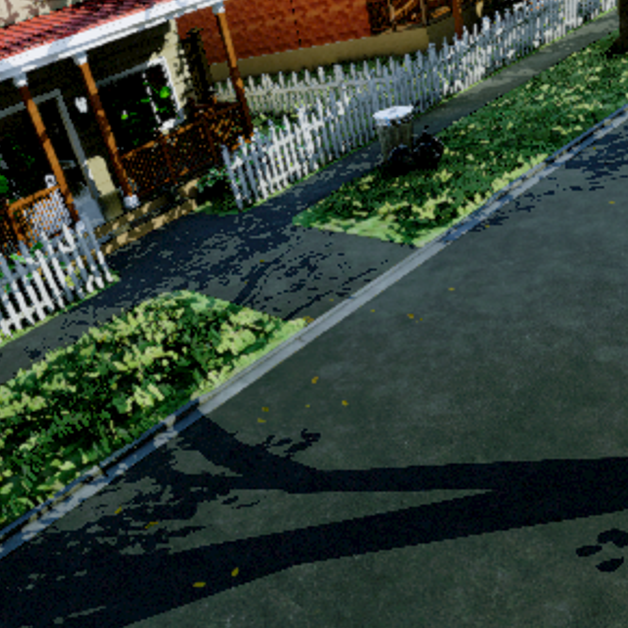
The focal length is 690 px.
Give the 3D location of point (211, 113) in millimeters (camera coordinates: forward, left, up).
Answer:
(15485, 2352, 4319)

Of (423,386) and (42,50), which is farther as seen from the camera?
(42,50)

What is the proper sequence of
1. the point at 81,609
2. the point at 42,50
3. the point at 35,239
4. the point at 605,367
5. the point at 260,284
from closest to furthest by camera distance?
the point at 81,609 → the point at 605,367 → the point at 260,284 → the point at 42,50 → the point at 35,239

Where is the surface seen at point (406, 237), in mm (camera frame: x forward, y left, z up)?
(10239, -1227, 1034)

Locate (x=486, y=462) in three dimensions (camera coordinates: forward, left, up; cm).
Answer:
(569, -134, -121)

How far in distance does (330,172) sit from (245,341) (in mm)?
6059

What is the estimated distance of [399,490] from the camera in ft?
18.3

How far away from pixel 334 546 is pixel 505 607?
1.28 metres

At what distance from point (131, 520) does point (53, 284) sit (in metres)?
5.62

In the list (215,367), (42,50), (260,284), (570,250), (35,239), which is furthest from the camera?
(35,239)

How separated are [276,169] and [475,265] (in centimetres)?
550

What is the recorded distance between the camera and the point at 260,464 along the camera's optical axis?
20.5 ft

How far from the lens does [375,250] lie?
10.0 meters

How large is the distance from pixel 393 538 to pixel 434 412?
1573 millimetres

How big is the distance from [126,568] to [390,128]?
9128 mm

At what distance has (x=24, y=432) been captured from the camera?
753 cm

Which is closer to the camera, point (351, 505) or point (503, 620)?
point (503, 620)

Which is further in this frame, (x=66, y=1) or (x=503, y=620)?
(x=66, y=1)

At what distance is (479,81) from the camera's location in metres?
17.2

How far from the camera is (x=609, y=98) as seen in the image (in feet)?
45.2

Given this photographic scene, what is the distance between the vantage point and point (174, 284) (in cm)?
1037

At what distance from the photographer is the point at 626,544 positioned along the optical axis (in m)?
4.73

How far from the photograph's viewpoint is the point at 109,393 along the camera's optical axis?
7909 millimetres
